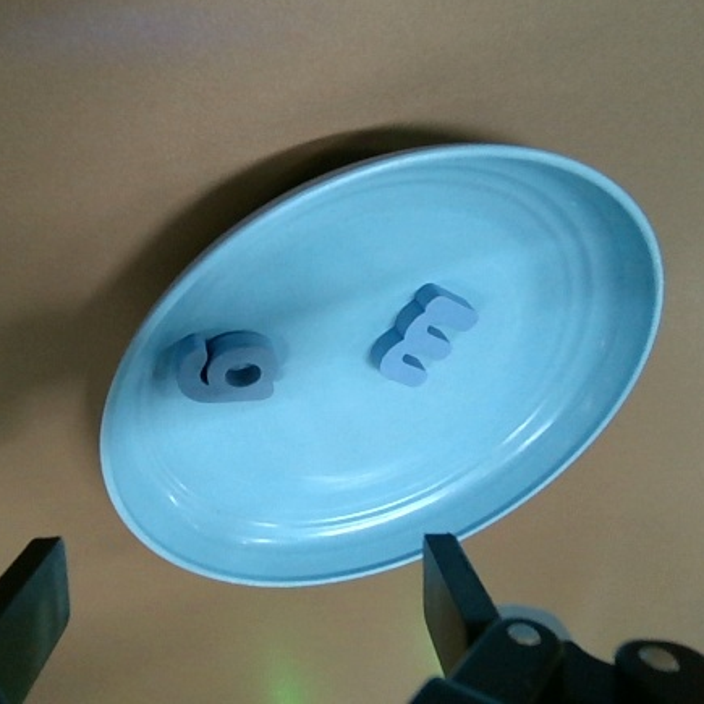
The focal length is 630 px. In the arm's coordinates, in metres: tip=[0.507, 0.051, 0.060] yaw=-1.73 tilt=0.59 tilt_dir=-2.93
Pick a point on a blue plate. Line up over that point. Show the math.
Blue plate: at (319, 481)
Spot straight below the gripper: (213, 404)
Error right in the picture ≈ 0.040 m
Error up in the picture ≈ -0.058 m
Picture right, in the arm's axes = (cos(yaw), sin(yaw)) = (cos(-1.73), sin(-1.73)) = (-0.159, -0.987)
Picture up, in the arm's axes = (-sin(yaw), cos(yaw)) = (0.987, -0.159)
Move = error right × picture right + error up × picture up = 0.040 × (-0.159, -0.987) + (-0.058) × (0.987, -0.159) = (-0.064, -0.030) m
Target = tip + move = (0.507, 0.051) + (-0.064, -0.030) = (0.443, 0.021) m
Distance to move = √((-0.064)² + (-0.030)²) = 0.071 m
Lined up to begin with (within 0.02 m)? 0.071 ≥ 0.02, so no
